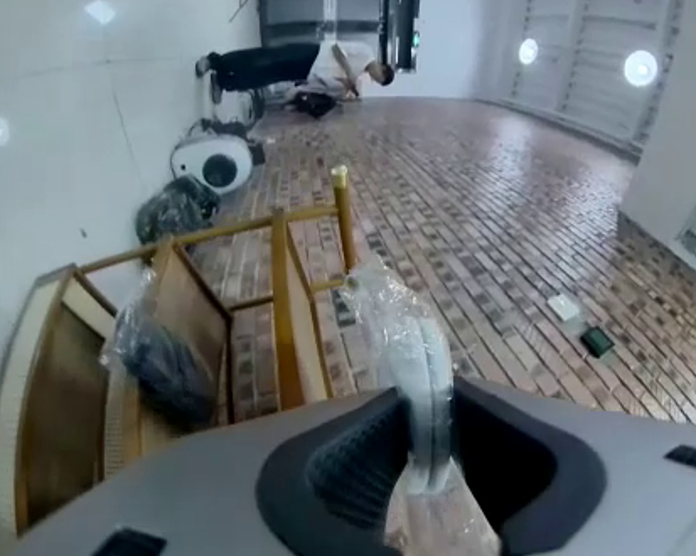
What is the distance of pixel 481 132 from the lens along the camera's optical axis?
2259 mm

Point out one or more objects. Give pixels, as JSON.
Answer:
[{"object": "black bag", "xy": [165, 368]}, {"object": "wrapped slipper", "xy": [418, 364]}]

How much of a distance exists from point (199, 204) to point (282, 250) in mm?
886

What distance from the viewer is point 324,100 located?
2721 mm

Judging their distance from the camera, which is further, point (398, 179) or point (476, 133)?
point (476, 133)

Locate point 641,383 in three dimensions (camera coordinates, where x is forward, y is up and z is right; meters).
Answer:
(0.388, -0.336, 0.786)

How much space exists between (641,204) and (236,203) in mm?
2367

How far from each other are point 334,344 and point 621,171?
3.097 metres

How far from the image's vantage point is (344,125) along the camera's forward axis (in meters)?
2.545

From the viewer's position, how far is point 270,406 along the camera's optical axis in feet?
1.979

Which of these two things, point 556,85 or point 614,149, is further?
point 556,85

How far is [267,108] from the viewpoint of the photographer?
309.1 centimetres

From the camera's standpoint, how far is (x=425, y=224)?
1.050m

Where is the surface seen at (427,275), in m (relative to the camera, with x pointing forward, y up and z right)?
(0.835, 0.007, 0.265)

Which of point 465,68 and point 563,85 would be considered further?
point 465,68

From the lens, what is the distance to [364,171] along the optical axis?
154.4 centimetres

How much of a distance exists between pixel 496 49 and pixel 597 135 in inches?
127.12

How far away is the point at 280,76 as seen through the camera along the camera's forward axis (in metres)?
1.709
